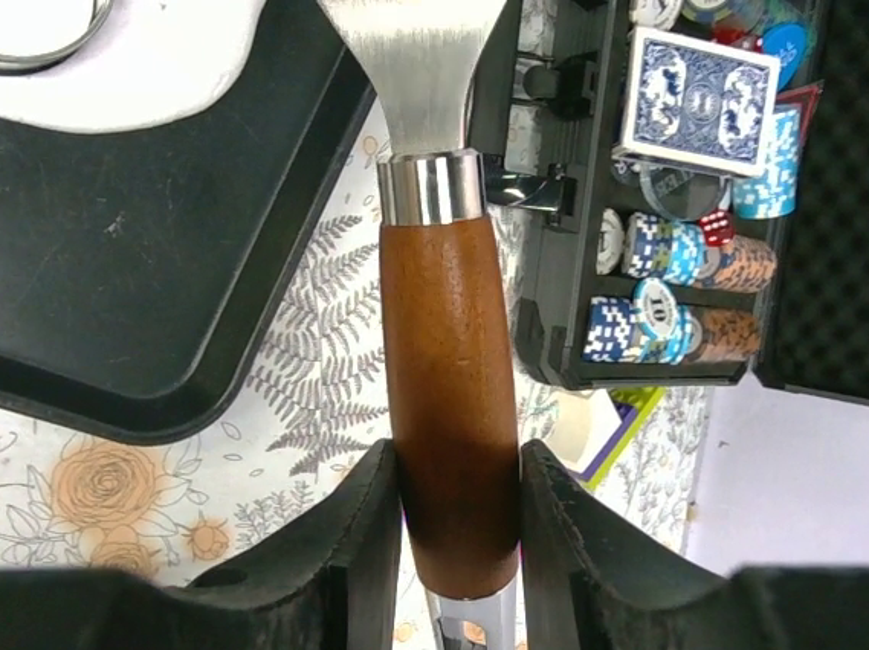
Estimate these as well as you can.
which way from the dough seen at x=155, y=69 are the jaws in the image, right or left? right
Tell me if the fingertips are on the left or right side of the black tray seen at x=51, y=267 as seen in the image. right
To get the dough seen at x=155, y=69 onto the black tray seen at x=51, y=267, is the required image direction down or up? down
